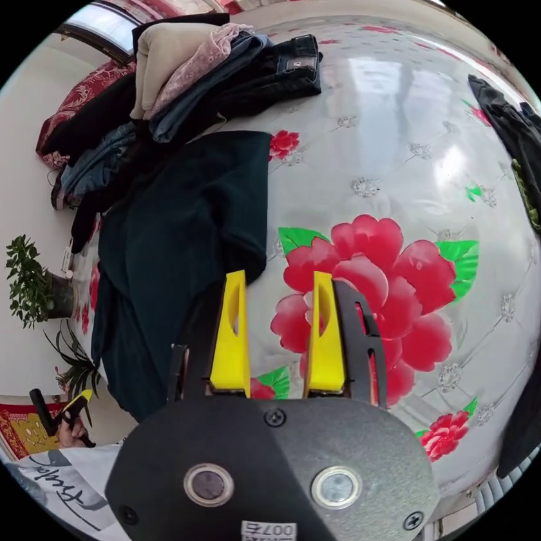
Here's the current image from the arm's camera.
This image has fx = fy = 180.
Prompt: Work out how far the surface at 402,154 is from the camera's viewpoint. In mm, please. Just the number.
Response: 198

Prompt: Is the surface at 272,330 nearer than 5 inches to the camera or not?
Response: No.

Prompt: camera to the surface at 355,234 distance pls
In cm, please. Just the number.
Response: 20.8

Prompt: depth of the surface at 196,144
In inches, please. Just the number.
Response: 14.7

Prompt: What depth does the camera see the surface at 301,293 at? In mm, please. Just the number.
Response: 219

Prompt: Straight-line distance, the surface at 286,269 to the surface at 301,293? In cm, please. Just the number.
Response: 3.7

